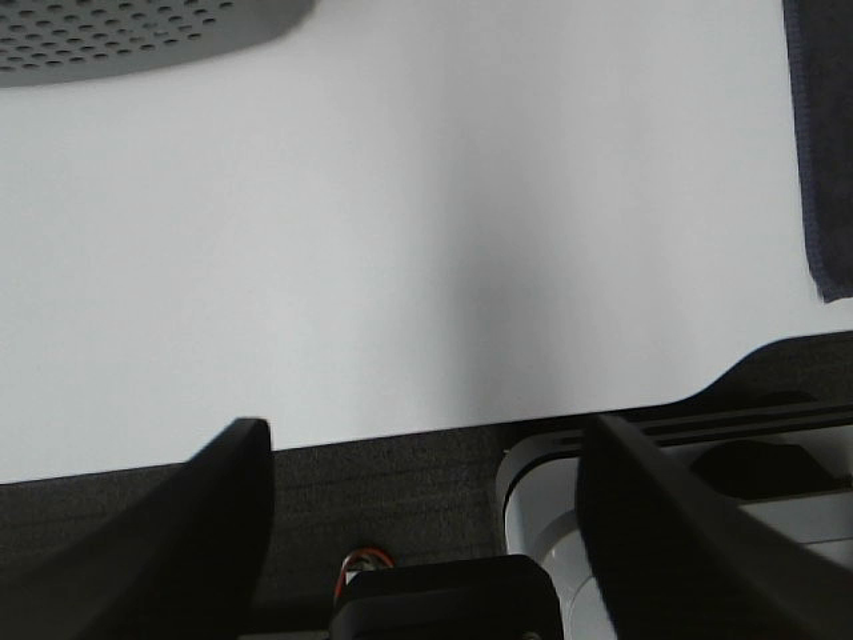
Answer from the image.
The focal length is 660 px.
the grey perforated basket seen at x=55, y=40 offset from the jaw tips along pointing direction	7 inches.
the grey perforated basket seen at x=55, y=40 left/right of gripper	Left.
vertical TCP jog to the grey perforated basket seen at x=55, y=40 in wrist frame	3 inches up.
